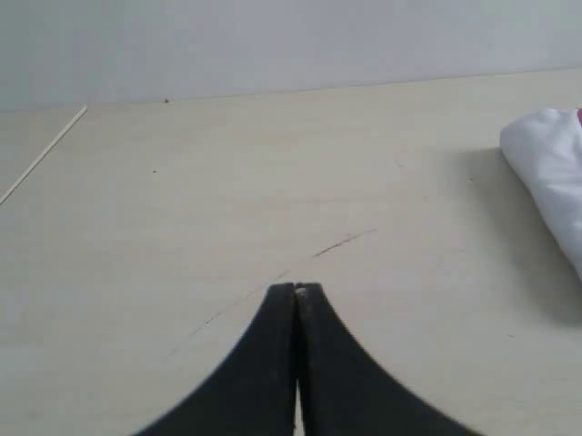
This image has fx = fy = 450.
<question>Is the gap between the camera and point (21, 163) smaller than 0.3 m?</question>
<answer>No</answer>
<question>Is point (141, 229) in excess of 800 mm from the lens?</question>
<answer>No</answer>
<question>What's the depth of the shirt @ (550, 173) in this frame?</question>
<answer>40.4 cm or so.</answer>
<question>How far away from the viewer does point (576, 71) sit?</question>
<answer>About 63.4 cm from the camera.</answer>
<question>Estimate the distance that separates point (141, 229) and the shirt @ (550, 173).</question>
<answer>About 38.2 cm, straight-line.</answer>
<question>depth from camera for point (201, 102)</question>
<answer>The camera is 68.5 cm from point (201, 102).</answer>
